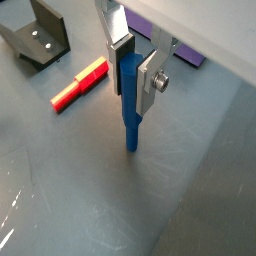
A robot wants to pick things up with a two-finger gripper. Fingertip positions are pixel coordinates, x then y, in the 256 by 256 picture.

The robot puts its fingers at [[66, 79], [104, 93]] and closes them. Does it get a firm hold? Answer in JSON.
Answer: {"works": true}

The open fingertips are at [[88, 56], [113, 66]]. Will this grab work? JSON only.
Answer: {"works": false, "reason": "slips"}

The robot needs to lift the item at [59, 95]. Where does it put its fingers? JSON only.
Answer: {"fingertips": [[70, 81], [98, 93]]}

